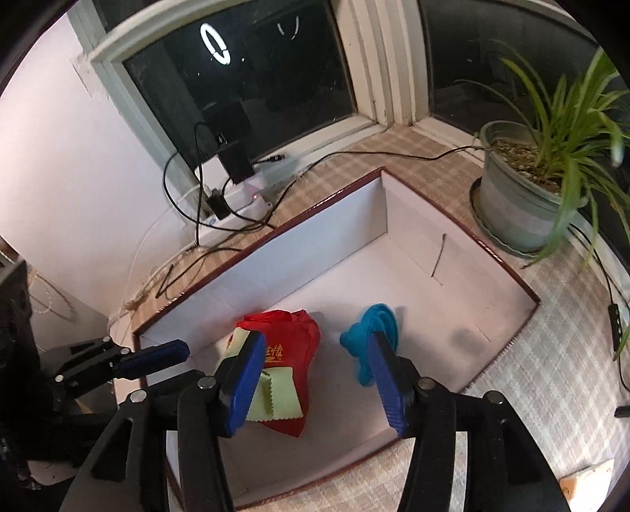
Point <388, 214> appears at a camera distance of 26.6 cm.
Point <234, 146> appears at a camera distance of 31.0 cm.
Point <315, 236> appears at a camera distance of 23.8 cm.
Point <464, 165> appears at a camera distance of 33.0 cm.
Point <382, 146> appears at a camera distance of 40.3 cm.
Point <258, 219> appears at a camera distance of 36.1 cm.
